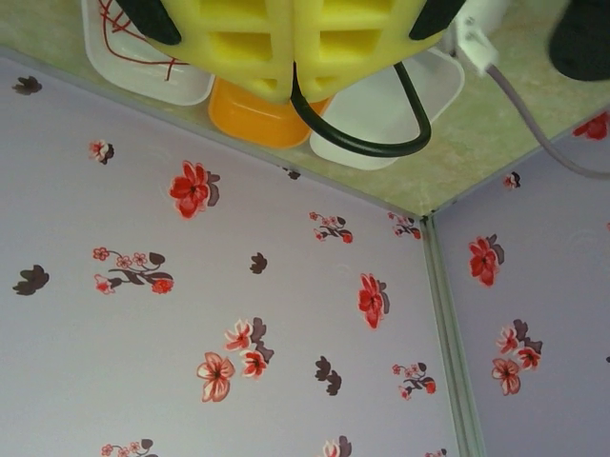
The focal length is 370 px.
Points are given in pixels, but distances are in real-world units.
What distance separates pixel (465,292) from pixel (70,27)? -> Approx. 88.6 centimeters.
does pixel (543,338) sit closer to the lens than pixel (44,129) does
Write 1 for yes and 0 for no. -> 0
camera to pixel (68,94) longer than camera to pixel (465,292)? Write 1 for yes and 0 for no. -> 0
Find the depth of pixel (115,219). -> Approx. 56.6 centimeters.
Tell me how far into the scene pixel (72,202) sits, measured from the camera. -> Approx. 54.3 centimeters.
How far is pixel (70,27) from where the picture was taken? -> Approx. 51.8 centimeters.
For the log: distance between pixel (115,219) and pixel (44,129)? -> Approx. 17.8 centimeters.
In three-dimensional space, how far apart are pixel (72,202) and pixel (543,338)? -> Approx. 83.3 centimeters.
